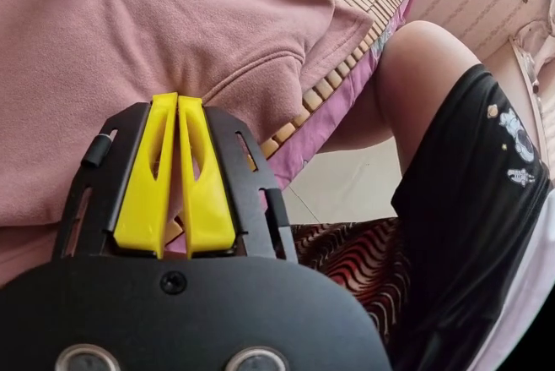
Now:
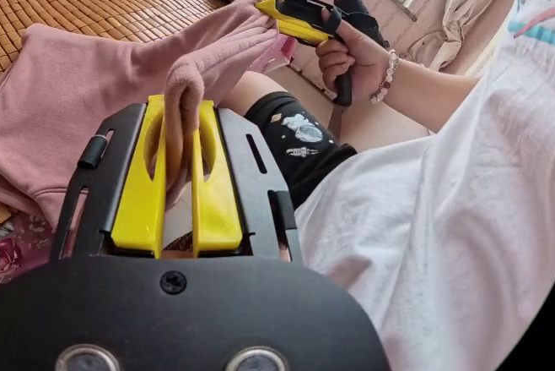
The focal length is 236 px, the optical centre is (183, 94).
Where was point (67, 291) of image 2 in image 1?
on the gripper
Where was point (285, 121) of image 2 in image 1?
[502, 119]
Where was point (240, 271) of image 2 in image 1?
on the gripper
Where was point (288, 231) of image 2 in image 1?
on the gripper
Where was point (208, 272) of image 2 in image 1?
on the gripper
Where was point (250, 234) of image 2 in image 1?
on the gripper
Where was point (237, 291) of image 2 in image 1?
on the gripper
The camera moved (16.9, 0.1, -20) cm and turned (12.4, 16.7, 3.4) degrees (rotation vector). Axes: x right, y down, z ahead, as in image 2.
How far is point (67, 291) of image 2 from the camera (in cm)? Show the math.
In image 1: it moves with the camera, so can't triangulate
Depth by eye ≈ 4.0 cm
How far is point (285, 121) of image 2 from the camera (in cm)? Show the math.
In image 1: (502, 119)
Lens distortion: too large to triangulate
Depth by eye ≈ 41.9 cm
